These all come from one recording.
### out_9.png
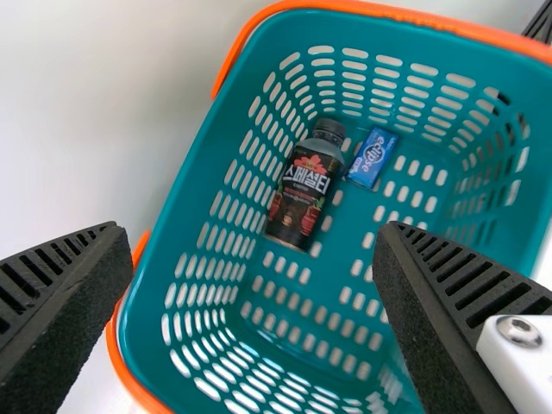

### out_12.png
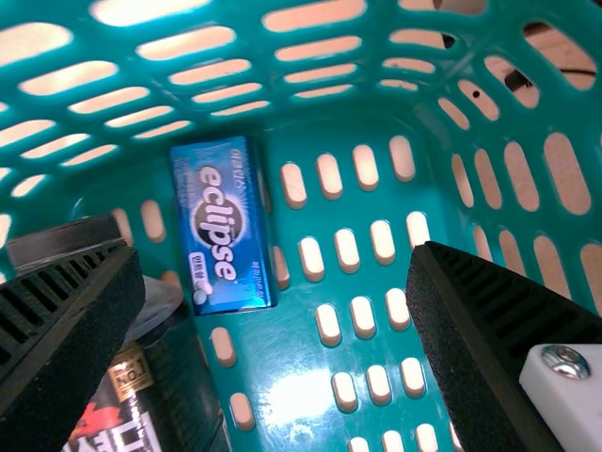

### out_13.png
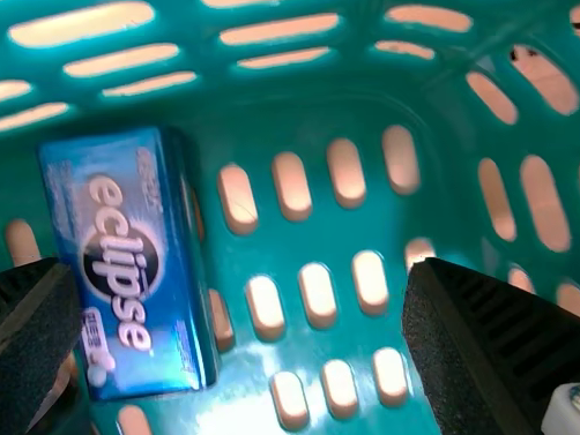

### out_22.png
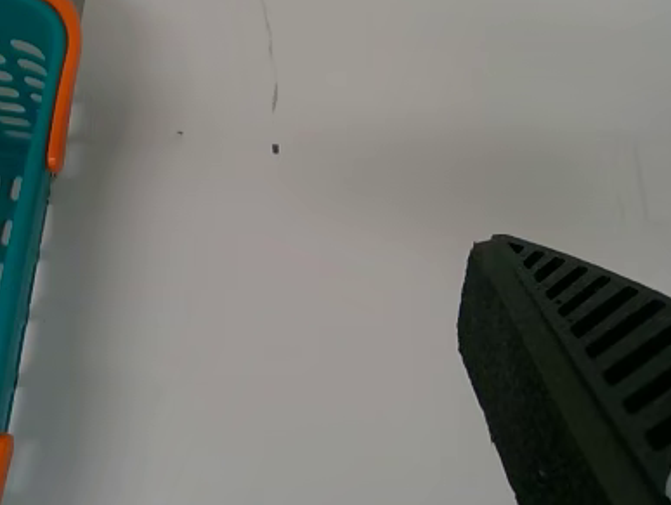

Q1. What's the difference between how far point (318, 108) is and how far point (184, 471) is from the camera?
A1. 7.3 cm.

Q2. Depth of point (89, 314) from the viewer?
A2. 35.8 cm.

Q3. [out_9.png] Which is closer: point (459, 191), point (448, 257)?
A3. Point (448, 257).

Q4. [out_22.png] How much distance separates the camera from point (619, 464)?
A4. 7.6 cm.

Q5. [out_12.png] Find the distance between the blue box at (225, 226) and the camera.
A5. 16.3 cm.

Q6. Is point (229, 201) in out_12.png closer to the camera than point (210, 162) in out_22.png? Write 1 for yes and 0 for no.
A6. 1

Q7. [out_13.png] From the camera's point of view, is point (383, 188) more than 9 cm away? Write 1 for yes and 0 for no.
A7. 1

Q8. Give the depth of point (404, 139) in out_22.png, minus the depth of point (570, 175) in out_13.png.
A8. 32.2 cm.

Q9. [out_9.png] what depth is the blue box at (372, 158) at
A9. 42.8 cm.

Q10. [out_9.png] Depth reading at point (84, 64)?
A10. 34.1 cm.

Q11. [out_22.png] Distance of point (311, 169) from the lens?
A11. 40.5 cm.

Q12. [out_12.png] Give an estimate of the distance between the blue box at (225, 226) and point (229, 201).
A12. 1.1 cm.

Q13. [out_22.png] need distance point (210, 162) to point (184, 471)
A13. 17.1 cm.

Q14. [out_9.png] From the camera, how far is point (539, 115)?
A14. 26.0 cm.

